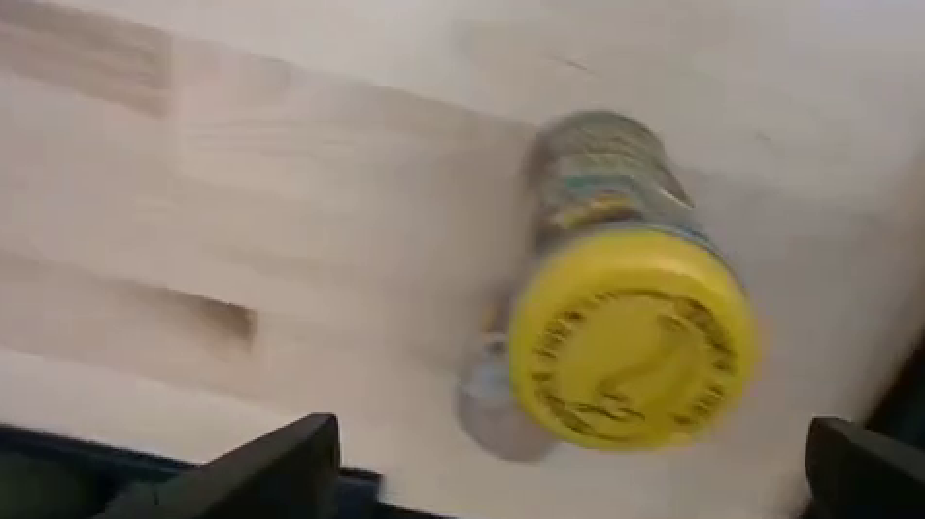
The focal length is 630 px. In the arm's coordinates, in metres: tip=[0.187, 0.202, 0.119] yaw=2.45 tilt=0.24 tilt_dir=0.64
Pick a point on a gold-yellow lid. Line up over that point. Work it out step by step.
Gold-yellow lid: pixel (622, 346)
Where the gripper would land: (571, 378)
Error right in the picture ≈ 0.010 m
Error up in the picture ≈ 0.007 m
Picture right, in the arm's axes = (cos(yaw), sin(yaw)) = (cos(2.45), sin(2.45)) = (-0.770, 0.638)
Picture up, in the arm's axes = (-sin(yaw), cos(yaw)) = (-0.638, -0.770)
Move = error right · picture right + error up · picture up = 0.010 · (-0.770, 0.638) + 0.007 · (-0.638, -0.770) = (-0.012, 0.001) m
Target = tip + move = (0.187, 0.202) + (-0.012, 0.001) = (0.175, 0.203) m
Length of the move = √((-0.012)² + 0.001²) = 0.012 m
Already lined up (within 0.02 m)? 0.012 < 0.02, so yes
